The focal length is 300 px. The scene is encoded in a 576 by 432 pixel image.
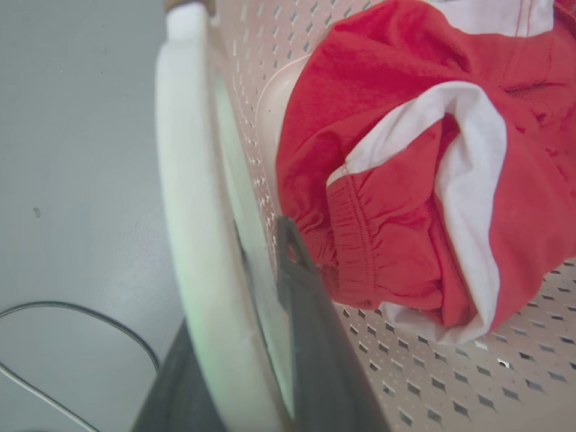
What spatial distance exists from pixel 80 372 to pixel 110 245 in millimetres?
181

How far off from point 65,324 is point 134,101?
12.55 inches

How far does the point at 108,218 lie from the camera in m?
0.386

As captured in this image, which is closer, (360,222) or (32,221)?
(360,222)

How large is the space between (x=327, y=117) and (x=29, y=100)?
1.353ft

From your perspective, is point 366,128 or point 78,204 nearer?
point 366,128

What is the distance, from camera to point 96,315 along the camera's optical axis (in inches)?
15.41

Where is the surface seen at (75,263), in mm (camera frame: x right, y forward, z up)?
(-296, 388, -67)

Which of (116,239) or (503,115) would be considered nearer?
(503,115)

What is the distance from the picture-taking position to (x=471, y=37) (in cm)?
19.5

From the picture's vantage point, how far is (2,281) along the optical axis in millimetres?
382

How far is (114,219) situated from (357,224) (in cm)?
34.6

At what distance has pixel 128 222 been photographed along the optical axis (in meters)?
0.388

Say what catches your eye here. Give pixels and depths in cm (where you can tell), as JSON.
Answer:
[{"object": "black cable", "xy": [39, 304]}, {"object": "garment", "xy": [396, 179], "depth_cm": 17.8}]

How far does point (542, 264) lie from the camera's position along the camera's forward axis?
7.25 inches

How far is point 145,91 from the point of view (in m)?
0.379

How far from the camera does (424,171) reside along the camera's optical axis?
176 mm

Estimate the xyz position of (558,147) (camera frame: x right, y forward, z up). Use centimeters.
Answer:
(18.6, 20.4, 4.7)
